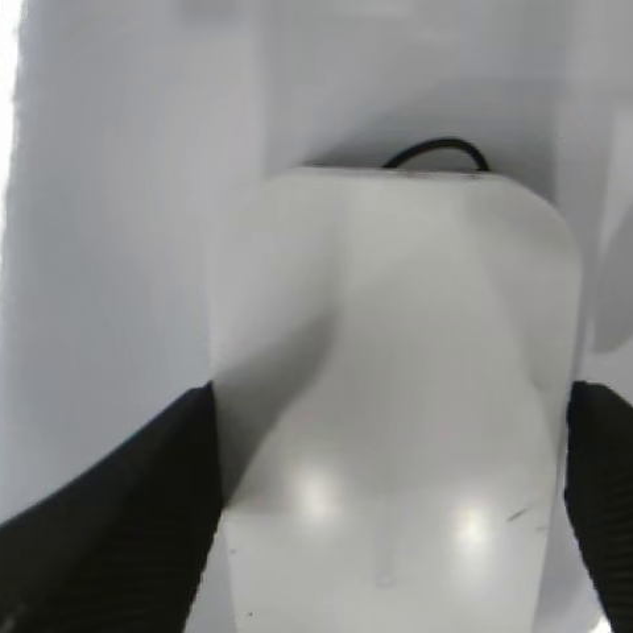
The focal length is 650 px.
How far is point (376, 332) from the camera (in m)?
0.11
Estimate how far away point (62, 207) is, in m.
0.14
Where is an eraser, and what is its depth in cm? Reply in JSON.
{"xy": [397, 394], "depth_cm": 11.0}
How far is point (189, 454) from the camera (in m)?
0.10
